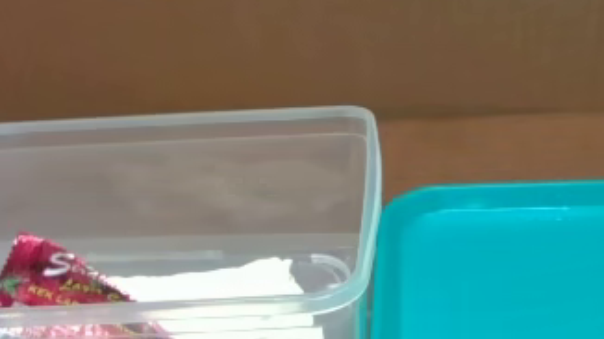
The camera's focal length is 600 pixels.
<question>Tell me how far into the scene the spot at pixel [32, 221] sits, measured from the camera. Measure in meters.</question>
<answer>0.429 meters</answer>
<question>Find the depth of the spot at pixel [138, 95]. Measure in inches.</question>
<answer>26.6 inches</answer>
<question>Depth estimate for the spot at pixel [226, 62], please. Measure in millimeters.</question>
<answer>636 millimeters</answer>
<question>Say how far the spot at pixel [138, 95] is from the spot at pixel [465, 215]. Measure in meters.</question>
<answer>0.398 meters</answer>
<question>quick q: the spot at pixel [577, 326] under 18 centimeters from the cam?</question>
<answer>no</answer>
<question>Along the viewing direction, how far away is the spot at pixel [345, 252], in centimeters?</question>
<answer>40.1 centimeters</answer>
